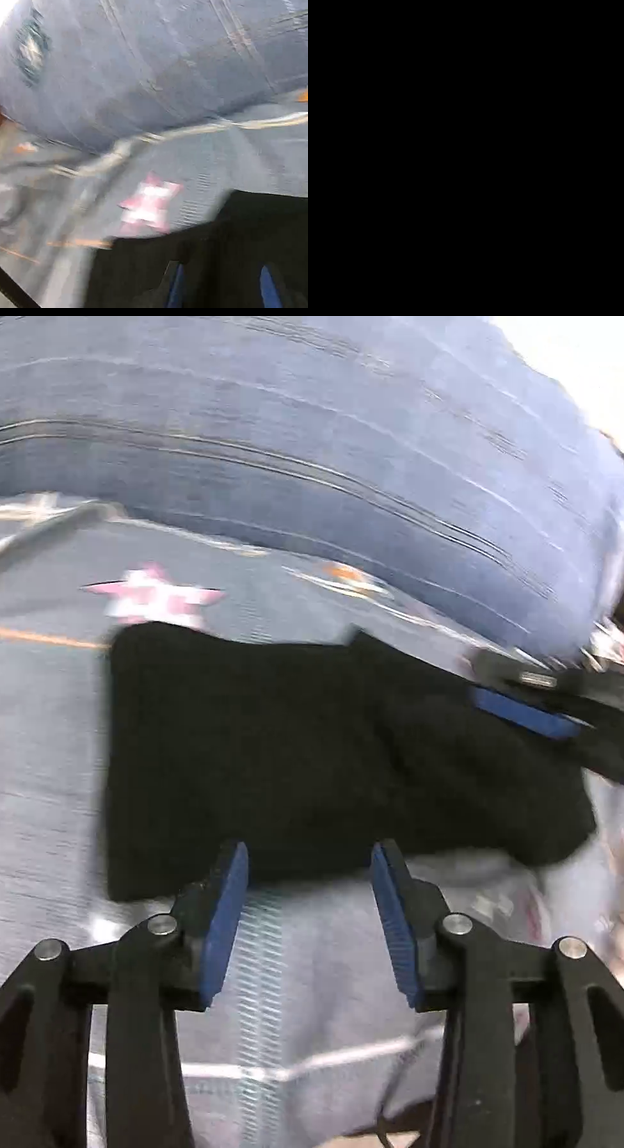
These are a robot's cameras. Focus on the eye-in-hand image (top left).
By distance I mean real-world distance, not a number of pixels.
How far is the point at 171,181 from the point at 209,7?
0.241 meters

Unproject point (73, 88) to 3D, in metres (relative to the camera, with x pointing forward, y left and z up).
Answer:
(0.505, 0.168, 0.134)

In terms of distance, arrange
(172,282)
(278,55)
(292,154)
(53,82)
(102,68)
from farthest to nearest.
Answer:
1. (53,82)
2. (102,68)
3. (278,55)
4. (292,154)
5. (172,282)

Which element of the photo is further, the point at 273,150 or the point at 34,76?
the point at 34,76

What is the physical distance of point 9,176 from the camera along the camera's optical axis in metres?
0.554

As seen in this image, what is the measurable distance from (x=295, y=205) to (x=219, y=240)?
6.0 centimetres

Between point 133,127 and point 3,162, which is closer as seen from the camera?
point 133,127

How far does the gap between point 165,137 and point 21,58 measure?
0.425 meters

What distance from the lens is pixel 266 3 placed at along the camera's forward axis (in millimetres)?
273

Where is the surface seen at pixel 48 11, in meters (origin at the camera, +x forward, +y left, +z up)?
(0.445, 0.233, 0.293)

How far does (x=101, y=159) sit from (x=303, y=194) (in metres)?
0.410

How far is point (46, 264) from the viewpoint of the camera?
0.396 meters

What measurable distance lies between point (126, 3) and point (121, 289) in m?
0.390

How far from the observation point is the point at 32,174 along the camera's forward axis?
54.8 centimetres

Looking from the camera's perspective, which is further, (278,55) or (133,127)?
(133,127)

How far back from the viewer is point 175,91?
411 mm

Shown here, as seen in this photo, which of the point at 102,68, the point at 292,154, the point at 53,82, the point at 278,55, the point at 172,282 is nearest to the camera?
the point at 172,282

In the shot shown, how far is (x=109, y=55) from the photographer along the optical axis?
0.426 metres

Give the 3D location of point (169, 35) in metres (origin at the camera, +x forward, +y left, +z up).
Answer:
(0.361, -0.013, 0.177)

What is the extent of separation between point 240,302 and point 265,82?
30.0 centimetres

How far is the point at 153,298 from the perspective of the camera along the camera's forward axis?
9.0 centimetres

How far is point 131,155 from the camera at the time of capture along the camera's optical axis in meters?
0.443

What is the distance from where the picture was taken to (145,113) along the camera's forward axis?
1.510 feet
